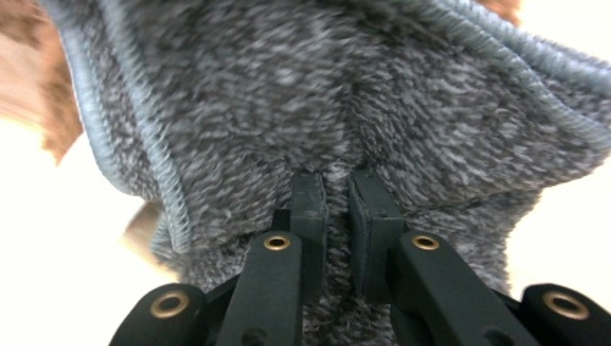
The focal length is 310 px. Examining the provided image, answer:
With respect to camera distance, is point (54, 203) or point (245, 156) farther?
point (54, 203)

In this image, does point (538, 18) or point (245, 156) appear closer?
point (245, 156)

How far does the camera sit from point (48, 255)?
16.7cm

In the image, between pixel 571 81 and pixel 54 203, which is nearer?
pixel 571 81

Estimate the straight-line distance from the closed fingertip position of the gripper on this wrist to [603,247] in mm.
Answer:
155

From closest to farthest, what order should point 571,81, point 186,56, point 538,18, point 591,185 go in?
point 571,81 < point 186,56 < point 591,185 < point 538,18

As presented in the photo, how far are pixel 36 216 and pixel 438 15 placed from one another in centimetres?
21.9

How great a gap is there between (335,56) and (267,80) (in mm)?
27

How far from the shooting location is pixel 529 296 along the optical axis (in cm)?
5.9

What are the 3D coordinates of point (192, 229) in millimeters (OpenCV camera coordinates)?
(-33, 17, 92)

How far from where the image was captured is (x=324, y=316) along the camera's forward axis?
0.09 metres

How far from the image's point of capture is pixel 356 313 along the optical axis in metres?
0.09

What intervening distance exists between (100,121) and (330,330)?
0.286 ft

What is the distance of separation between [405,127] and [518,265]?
10.7cm

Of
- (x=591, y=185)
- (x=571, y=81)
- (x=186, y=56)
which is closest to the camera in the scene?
(x=571, y=81)

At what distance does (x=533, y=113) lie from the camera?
0.255ft

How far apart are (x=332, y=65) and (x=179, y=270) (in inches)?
3.24

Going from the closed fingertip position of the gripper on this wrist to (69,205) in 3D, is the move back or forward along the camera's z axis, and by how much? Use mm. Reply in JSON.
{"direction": "forward", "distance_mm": 65}

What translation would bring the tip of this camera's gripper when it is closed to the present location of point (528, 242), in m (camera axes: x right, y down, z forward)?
(0.107, 0.030, 0.049)

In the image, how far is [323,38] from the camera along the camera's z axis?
0.288ft

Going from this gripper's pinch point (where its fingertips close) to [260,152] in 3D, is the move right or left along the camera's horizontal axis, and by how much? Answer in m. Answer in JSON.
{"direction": "left", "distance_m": 0.022}

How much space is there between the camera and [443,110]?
0.08m

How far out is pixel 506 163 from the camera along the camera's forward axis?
0.274 ft

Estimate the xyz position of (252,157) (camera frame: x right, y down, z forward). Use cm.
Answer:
(-1.6, -0.4, 9.5)

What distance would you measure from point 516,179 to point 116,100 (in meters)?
0.11

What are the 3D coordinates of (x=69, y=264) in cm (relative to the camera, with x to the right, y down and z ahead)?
(-12.4, 4.9, 16.5)

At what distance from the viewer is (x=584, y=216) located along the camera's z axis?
0.17 metres
